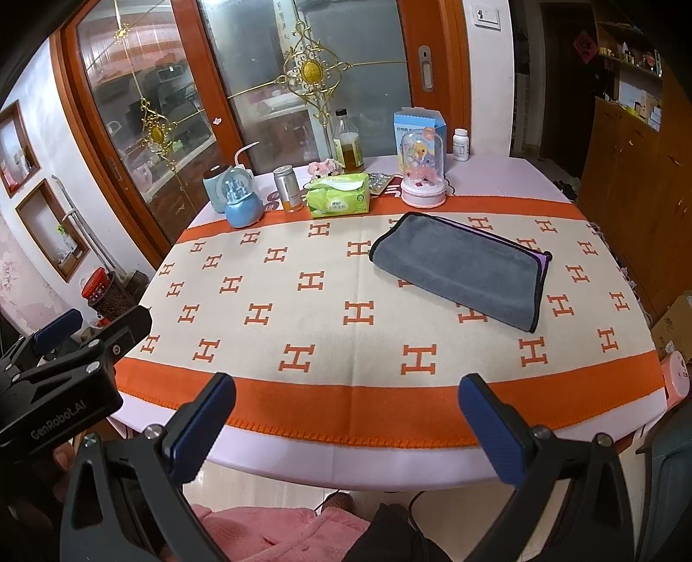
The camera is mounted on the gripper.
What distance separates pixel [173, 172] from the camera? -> ~911 mm
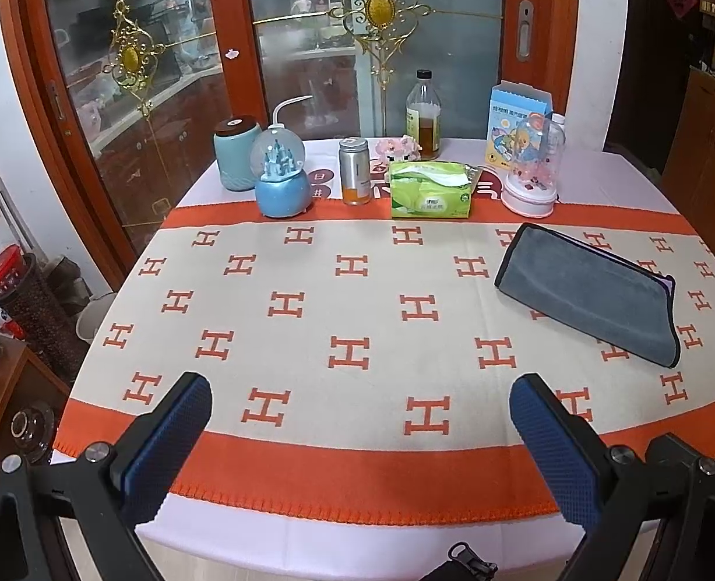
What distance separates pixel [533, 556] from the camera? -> ~239 mm
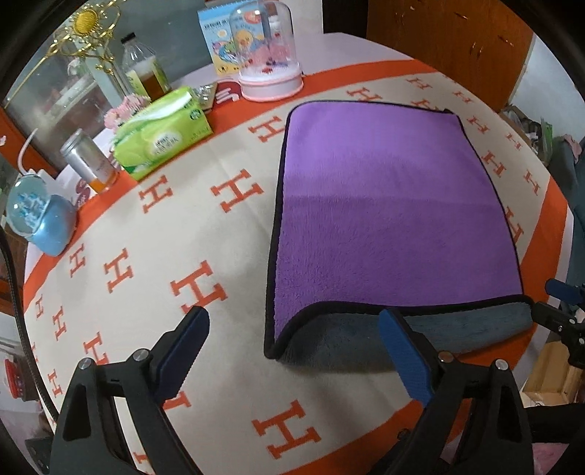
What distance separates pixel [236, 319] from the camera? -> ~182 mm
